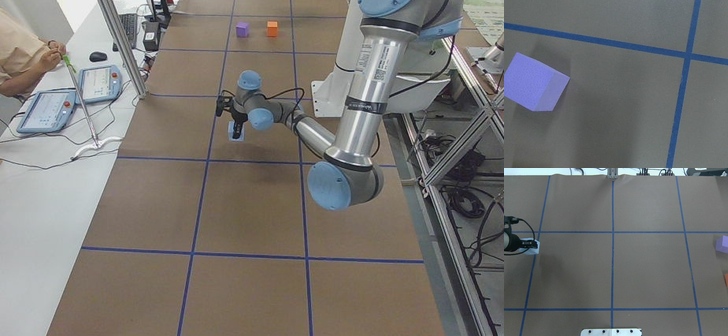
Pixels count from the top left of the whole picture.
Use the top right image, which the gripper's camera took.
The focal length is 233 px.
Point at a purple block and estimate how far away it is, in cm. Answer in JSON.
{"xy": [532, 88], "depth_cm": 31.7}
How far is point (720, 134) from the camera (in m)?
0.37
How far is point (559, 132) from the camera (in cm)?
37.5
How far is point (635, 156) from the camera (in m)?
0.37
